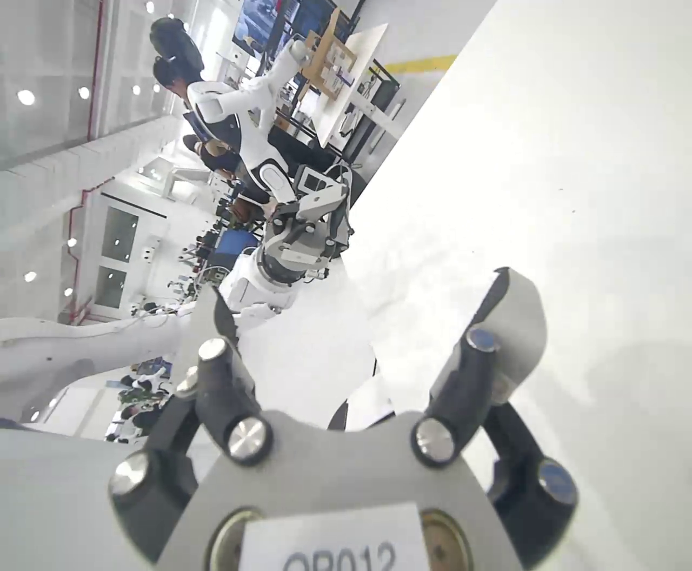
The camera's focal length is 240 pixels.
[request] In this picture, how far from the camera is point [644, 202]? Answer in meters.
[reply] 0.174 meters or so.
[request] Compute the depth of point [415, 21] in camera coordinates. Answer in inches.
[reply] 88.3 inches from the camera.
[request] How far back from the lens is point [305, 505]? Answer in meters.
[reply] 0.047 meters, roughly.
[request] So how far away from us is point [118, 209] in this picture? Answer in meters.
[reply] Estimated at 3.782 meters.
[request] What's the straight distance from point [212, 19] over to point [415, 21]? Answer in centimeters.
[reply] I'd say 292.6 centimeters.
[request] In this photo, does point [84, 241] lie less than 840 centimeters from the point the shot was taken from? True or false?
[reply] true
